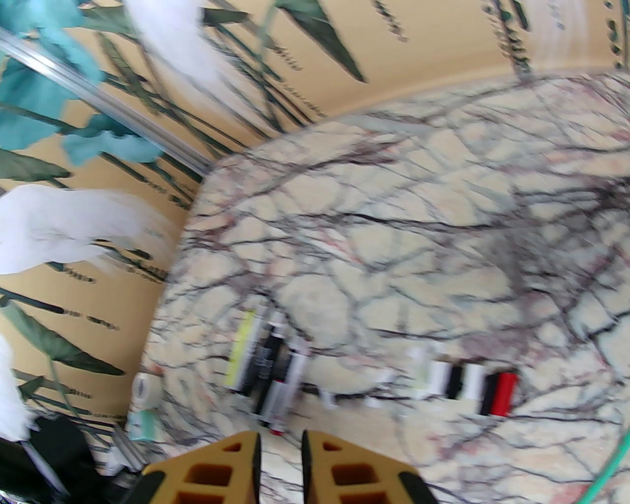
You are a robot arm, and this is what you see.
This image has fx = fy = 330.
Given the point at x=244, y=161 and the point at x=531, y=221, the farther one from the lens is the point at x=244, y=161.
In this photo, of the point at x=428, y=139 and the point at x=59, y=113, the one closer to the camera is the point at x=428, y=139.
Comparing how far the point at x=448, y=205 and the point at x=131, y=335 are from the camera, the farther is the point at x=131, y=335.
